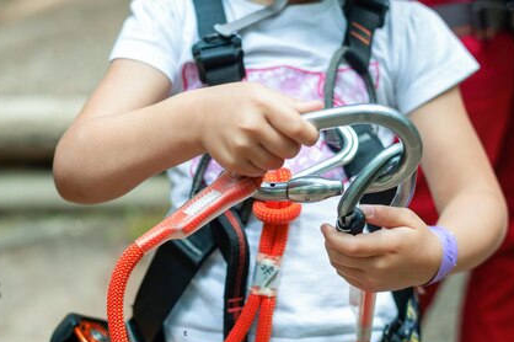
[INFO] the silver carabiner @ (346,155) depth: 1.24 m
[INFO] depth at the rope knot @ (277,207): 1.31 m
[INFO] Euclidean the rope knot @ (277,207)–the spot at pixel (126,52): 0.24 m
[INFO] camera depth of the purple wristband: 1.32 m
[INFO] the spot at pixel (261,115) distance to camera: 1.18 m
[INFO] the spot at pixel (89,185) depth (from camera): 1.33 m
[INFO] the spot at pixel (126,52) camera depth: 1.43 m
